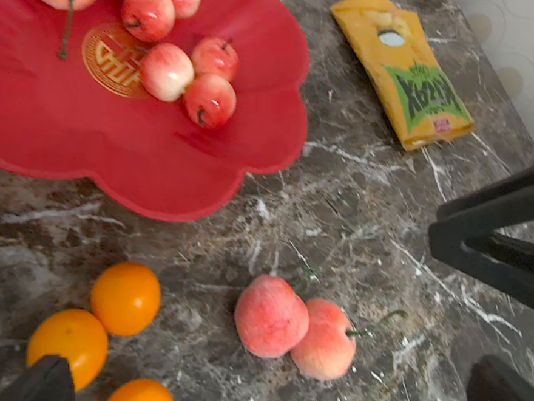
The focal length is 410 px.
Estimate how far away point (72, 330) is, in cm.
18.2
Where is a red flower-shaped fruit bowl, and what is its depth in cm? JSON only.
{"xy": [57, 121], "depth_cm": 24.5}
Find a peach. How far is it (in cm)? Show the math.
Position in the image: (324, 353)
Endpoints: (305, 334), (355, 351)
Span in pixels = sqrt((355 - 305)^2 + (351 - 334)^2) = 53 px
Physical span: about 3.2 cm
Depth = focal length * physical span / span in pixels = 410 * 3.2 / 53 = 24.8 cm
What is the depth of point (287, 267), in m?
0.291
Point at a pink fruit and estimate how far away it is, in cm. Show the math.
Position in the image: (272, 310)
Endpoints: (241, 340), (296, 295)
Span in pixels = sqrt((296 - 241)^2 + (340 - 295)^2) = 71 px
Physical span: about 3.9 cm
Depth = focal length * physical span / span in pixels = 410 * 3.9 / 71 = 22.5 cm
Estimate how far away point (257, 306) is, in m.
0.230
